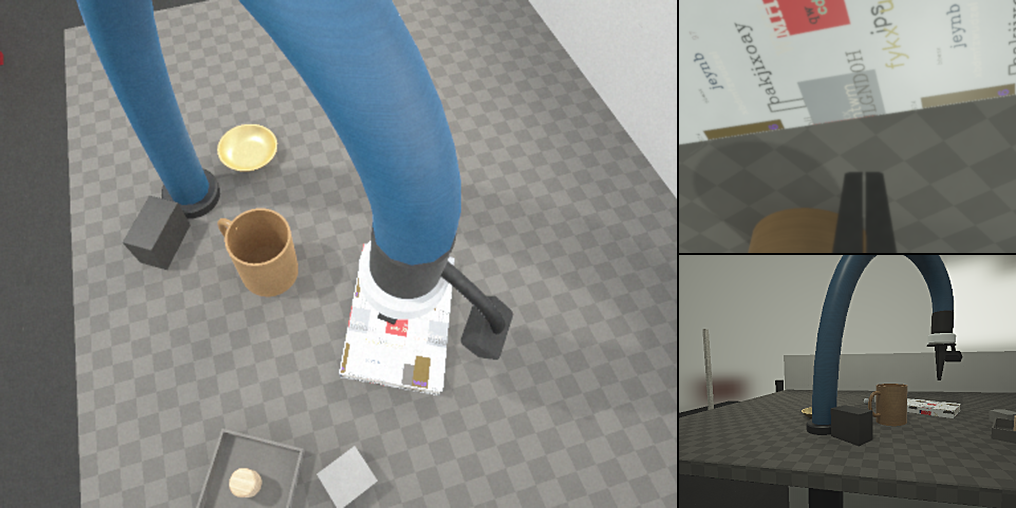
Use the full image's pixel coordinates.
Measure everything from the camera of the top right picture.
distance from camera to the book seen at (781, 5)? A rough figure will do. 0.17 m
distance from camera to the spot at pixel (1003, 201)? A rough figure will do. 0.28 m
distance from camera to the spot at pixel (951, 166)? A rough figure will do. 0.26 m
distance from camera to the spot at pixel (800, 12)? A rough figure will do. 0.17 m
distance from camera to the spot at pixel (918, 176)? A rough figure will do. 0.27 m
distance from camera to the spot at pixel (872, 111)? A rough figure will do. 0.20 m
